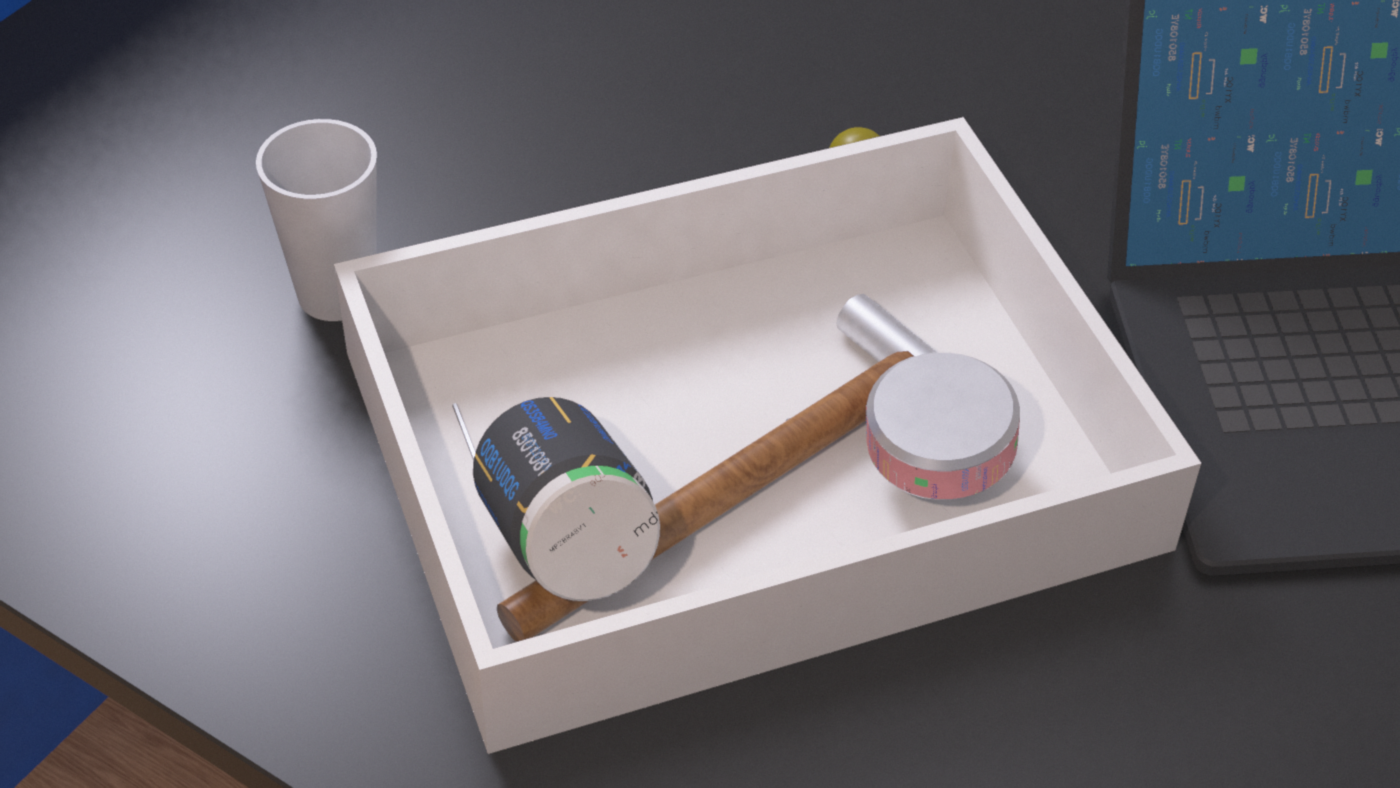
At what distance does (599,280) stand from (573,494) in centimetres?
25.4

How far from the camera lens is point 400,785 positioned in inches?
42.25

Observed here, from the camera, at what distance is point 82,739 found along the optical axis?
1.943 m

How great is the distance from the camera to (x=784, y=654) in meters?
1.119

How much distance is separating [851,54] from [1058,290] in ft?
1.066

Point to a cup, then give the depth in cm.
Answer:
(321, 217), 121.8 cm

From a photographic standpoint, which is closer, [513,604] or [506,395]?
[513,604]

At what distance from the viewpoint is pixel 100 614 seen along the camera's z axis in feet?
3.745

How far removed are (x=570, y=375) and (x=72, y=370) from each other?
0.975 feet

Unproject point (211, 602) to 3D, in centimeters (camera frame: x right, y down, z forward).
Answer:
(-26.5, 11.3, 114.8)

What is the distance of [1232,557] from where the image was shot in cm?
116.7

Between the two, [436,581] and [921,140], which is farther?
[921,140]

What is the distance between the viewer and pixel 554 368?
1.266 metres

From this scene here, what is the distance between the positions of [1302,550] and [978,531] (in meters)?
0.202

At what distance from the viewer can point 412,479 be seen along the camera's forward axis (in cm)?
111.2

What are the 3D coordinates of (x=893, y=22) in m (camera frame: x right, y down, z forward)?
(0.137, -0.264, 1.502)

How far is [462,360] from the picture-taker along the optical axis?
1.269 m

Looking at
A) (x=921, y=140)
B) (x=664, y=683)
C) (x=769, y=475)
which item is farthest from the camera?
(x=921, y=140)
